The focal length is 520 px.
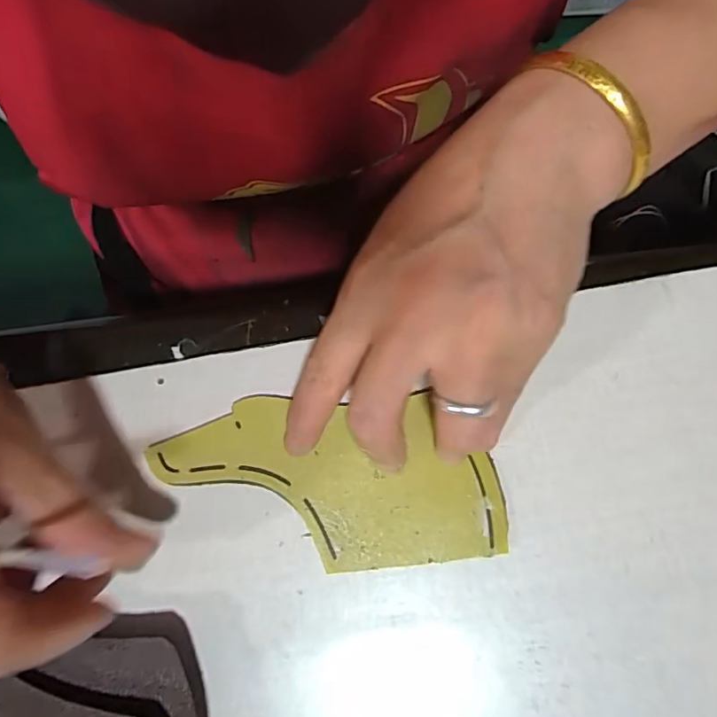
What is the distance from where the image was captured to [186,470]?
23.0cm

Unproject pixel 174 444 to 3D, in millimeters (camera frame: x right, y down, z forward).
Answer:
(-82, 38, 234)

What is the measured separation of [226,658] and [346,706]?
54 millimetres

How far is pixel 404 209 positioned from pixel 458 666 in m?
0.187

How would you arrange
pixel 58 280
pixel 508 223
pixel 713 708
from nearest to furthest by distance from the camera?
pixel 508 223 < pixel 713 708 < pixel 58 280

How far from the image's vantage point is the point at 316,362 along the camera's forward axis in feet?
0.666

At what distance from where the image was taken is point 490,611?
0.724 feet

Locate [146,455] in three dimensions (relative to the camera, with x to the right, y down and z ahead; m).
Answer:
(-0.094, 0.043, 0.232)

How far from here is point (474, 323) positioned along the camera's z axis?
0.555 feet

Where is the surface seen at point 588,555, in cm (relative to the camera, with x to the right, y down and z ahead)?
(9.8, 8.4, 22.2)

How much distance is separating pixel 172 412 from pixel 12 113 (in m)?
0.128

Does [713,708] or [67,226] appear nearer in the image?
[713,708]

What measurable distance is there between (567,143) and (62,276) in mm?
1248

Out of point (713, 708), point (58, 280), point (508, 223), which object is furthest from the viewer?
point (58, 280)

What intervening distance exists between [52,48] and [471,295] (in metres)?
0.142

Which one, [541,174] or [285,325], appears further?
[285,325]

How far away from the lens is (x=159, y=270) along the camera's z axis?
1.181 ft

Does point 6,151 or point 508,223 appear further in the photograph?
point 6,151

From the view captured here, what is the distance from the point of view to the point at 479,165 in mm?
177

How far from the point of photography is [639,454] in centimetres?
23.2

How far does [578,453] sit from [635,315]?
0.070m

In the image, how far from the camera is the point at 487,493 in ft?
0.742

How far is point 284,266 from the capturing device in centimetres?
32.6
